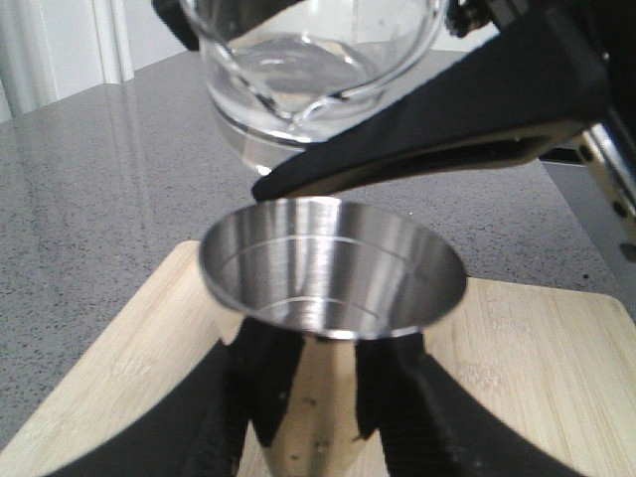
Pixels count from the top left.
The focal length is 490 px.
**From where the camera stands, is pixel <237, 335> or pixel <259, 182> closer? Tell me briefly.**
For pixel <237, 335> versus pixel <259, 182>, closer to the camera is pixel <237, 335>.

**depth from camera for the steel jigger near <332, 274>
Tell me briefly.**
The estimated depth of the steel jigger near <332, 274> from the camera is 0.110 meters.

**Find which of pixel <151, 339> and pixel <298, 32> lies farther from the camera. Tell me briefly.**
Between pixel <151, 339> and pixel <298, 32>, the greater distance from the camera belongs to pixel <151, 339>.

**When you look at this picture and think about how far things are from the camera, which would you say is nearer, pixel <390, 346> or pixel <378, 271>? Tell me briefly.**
Out of pixel <390, 346> and pixel <378, 271>, closest to the camera is pixel <390, 346>.

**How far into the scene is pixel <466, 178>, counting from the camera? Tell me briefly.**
Measured from the camera, pixel <466, 178> is 0.496 meters away.

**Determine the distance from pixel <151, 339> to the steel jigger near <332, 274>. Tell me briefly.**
Between pixel <151, 339> and the steel jigger near <332, 274>, the distance is 0.162 meters.

